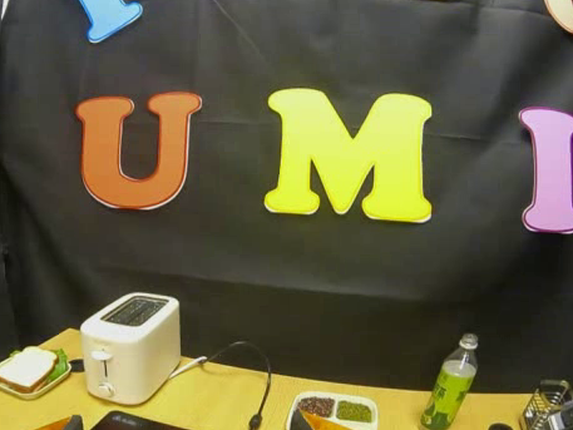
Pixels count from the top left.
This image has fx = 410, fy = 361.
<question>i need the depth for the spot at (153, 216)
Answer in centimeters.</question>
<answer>That's 81.3 cm.</answer>
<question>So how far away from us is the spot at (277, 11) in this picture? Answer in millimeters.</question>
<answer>Roughly 759 mm.</answer>
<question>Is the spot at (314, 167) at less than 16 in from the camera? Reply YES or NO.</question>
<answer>NO.</answer>
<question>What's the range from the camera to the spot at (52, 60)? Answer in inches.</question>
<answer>It's 32.3 in away.</answer>
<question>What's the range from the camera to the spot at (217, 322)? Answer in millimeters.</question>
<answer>Estimated at 805 mm.</answer>
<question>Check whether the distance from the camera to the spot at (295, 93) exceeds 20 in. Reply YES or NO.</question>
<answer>YES.</answer>
